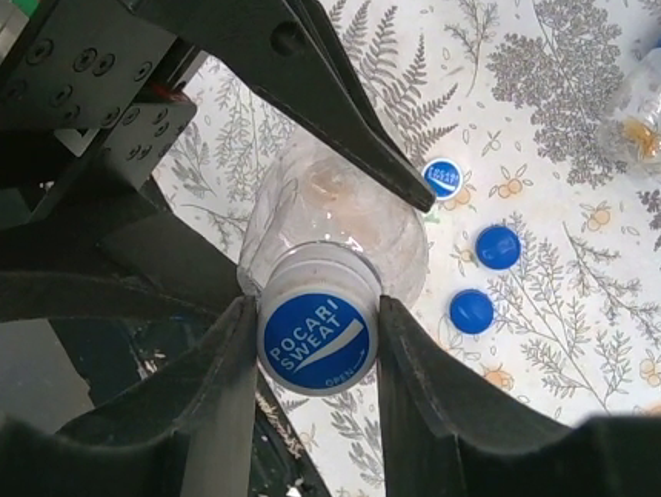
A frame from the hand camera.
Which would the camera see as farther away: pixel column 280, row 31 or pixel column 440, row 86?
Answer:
pixel column 440, row 86
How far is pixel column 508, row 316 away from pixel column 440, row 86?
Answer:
approximately 168 millimetres
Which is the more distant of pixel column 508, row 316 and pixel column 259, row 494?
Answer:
pixel column 508, row 316
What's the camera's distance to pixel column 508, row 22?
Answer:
approximately 412 millimetres
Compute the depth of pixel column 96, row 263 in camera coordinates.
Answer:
approximately 164 millimetres
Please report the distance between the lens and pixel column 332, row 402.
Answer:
approximately 457 millimetres
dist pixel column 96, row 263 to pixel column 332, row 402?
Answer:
approximately 320 millimetres
